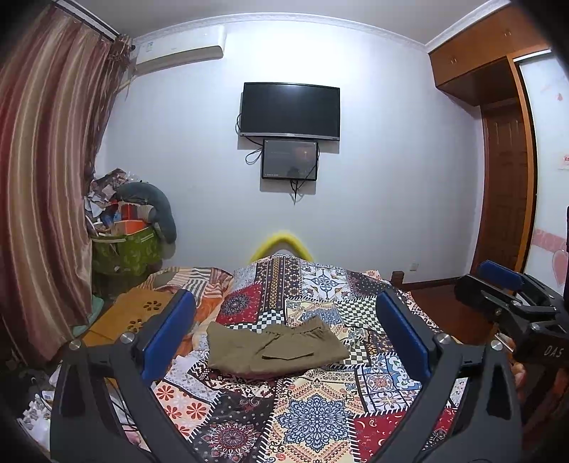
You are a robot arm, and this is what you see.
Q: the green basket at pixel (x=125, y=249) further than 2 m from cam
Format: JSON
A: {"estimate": false}
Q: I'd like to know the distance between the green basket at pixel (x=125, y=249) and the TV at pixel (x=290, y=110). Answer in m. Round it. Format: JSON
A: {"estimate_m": 1.5}
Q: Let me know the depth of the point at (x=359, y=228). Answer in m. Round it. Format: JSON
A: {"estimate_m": 1.7}
